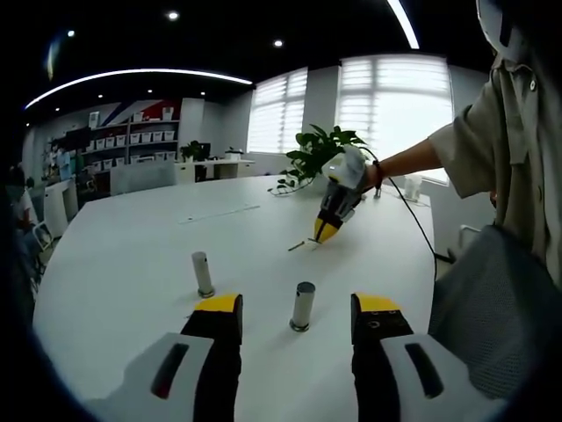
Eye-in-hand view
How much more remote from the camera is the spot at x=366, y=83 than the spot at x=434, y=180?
1.0 feet.
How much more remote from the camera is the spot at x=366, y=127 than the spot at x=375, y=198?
4.1 feet.
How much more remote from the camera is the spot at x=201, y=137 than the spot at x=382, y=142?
8.4 feet.
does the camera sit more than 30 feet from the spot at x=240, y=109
No.
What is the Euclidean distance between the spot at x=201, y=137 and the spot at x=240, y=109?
4.8 feet.
